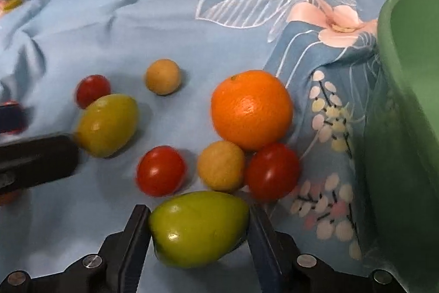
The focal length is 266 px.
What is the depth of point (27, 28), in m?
0.313
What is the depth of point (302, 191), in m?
0.116
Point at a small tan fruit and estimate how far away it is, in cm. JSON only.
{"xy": [221, 165], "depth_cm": 12.6}
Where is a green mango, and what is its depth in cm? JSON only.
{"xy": [199, 228], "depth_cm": 10.4}
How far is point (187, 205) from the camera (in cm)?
11.0
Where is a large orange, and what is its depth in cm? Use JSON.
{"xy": [251, 108], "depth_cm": 12.6}
